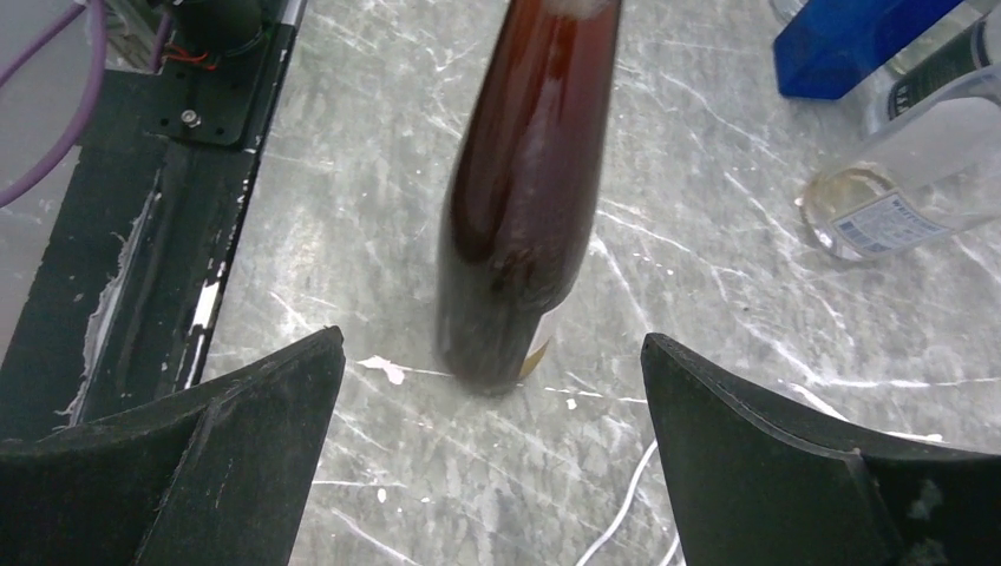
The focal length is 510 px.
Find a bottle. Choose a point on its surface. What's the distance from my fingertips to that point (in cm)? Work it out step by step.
Where the fingertips would meet: pixel (489, 345), depth ≈ 14.9 cm
Bottle: pixel (911, 191), depth ≈ 35.0 cm
Ahead = object depth − fingertip depth = 35.0 − 14.9 = 20.1 cm
Right of the fingertips ≈ 28.4 cm
Down from the fingertips ≈ -8.0 cm
Distance = √(ahead² + right² + down²) = √(20.1² + 28.4² + (-8.0)²) = 35.7 cm
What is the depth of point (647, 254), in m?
0.399
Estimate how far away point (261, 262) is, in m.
0.367
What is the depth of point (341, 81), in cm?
40.9
